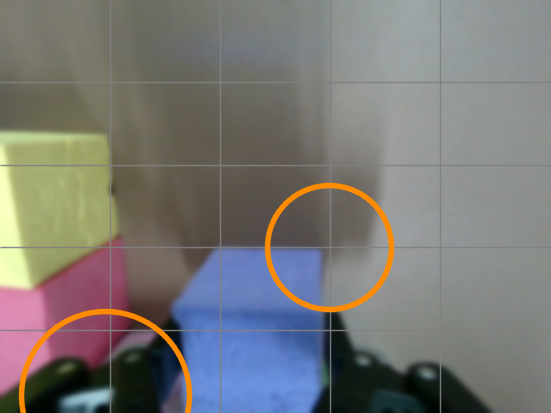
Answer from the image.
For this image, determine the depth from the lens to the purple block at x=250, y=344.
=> 4.9 inches
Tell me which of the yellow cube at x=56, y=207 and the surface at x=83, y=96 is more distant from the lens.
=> the surface at x=83, y=96
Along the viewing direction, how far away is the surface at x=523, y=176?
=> 6.0 inches
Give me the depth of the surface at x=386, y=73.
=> 5.9 inches
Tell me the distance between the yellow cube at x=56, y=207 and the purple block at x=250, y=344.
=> 4.1 inches
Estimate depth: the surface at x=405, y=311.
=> 7.0 inches
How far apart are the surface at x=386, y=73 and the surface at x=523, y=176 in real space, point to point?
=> 3.1 inches
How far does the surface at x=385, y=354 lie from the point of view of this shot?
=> 7.4 inches
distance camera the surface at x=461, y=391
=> 3.8 inches
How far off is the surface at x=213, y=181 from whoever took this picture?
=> 6.9 inches
